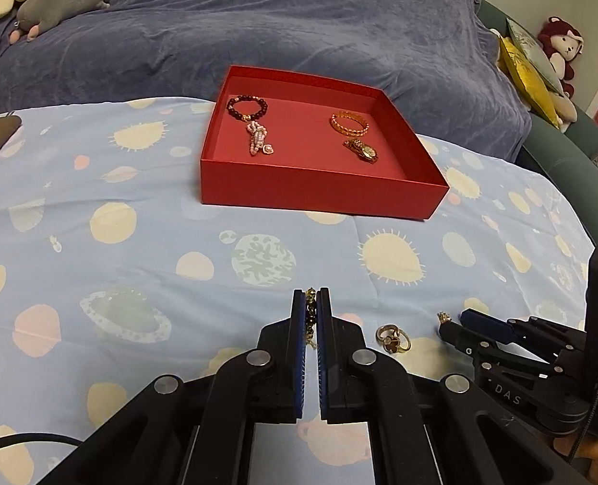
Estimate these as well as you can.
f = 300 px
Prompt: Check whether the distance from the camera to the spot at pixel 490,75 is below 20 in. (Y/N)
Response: N

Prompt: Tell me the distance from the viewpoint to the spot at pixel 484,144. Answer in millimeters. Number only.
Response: 927

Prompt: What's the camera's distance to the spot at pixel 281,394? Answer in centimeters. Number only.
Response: 7.2

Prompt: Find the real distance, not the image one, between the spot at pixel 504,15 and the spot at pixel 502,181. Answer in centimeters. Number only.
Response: 163.5

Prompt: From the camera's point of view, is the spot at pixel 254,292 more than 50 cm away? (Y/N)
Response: N

